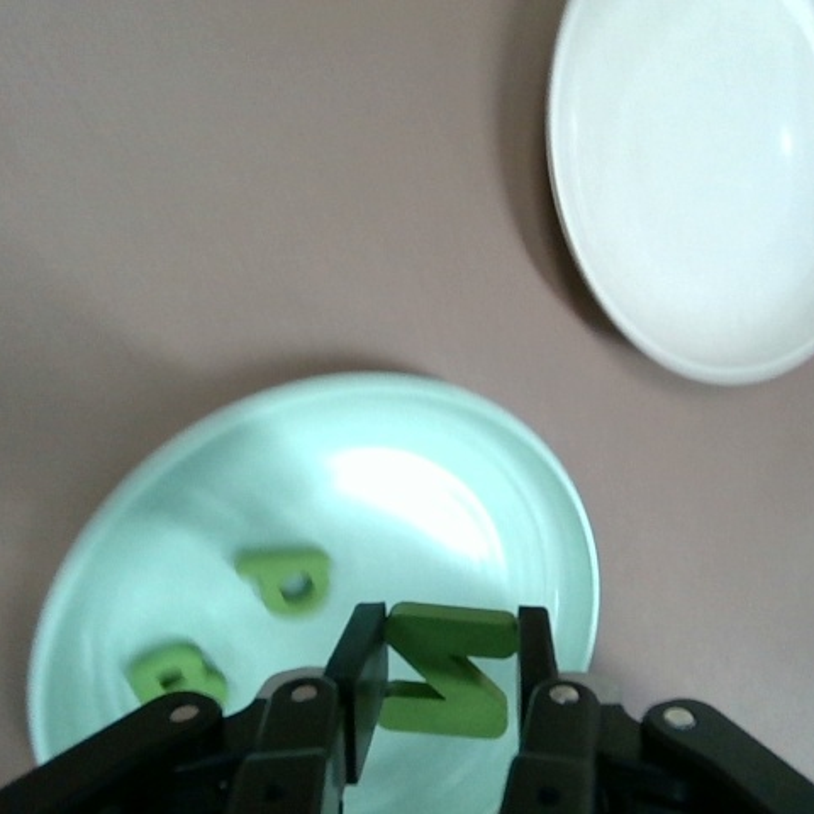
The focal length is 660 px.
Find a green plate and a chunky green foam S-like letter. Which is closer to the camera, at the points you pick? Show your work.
Green plate: at (428, 499), depth ≈ 25.2 cm
Chunky green foam S-like letter: at (458, 702), depth ≈ 15.0 cm
Compare the depths: 15.0 < 25.2
Closer: chunky green foam S-like letter
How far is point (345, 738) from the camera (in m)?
0.12
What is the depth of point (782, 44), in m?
0.29
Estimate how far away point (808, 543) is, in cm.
37.2
